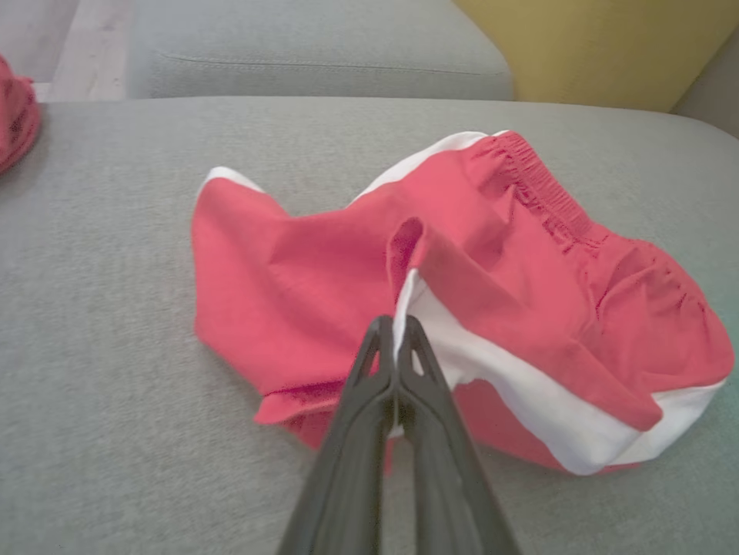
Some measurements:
Input: What's the distance to the garment @ (516, 278) from the camera position, in centimeters? Tell me briefly.
Output: That's 18.3 cm.
Input: What's the front-to-back distance from the spot at (452, 355) to the spot at (310, 264), relative to the camera, in centimeters? Tell me briefly.
Output: Roughly 2.9 cm farther from the camera.
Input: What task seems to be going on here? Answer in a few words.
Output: Picking up or folding clothes
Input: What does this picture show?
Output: A gripper is pinching a piece of red and white clothing that lies crumpled on a grey padded surface, with part of another red item at the left edge.
Input: depth of the spot at (657, 442)
I need it in centimeters. Tell me briefly.
Output: 17.2 cm or so.
Input: How far do you reckon the spot at (310, 264) is from the garment @ (516, 278), in centimeters? Tell me briefly.
Output: Around 10.3 cm.
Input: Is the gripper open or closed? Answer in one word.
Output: Closed
